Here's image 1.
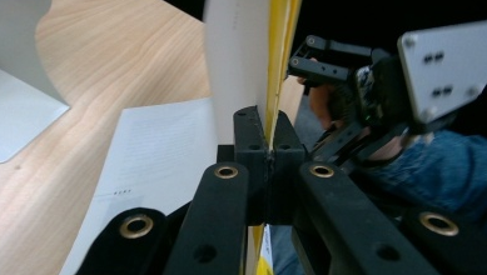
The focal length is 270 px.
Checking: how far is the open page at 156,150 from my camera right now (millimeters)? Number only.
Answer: 297
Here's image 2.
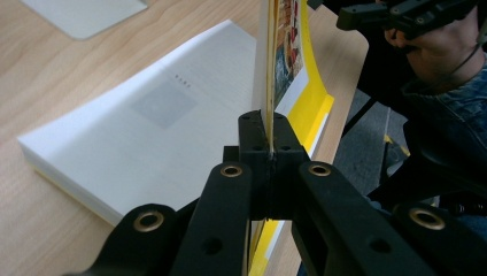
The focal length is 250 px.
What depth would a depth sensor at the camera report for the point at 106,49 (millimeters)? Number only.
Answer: 212
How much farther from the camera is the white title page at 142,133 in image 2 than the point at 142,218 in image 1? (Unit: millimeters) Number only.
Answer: 128
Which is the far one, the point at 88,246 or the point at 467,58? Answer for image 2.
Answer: point at 467,58
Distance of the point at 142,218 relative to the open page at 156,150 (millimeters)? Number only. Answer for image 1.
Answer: 246
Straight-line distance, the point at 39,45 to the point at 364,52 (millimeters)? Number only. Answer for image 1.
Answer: 357
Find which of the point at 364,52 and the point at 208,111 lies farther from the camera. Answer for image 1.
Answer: point at 208,111
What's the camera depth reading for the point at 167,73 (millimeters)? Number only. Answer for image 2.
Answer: 225
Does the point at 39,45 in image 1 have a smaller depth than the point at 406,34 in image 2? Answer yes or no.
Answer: no
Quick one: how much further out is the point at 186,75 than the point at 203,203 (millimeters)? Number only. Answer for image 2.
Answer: 169
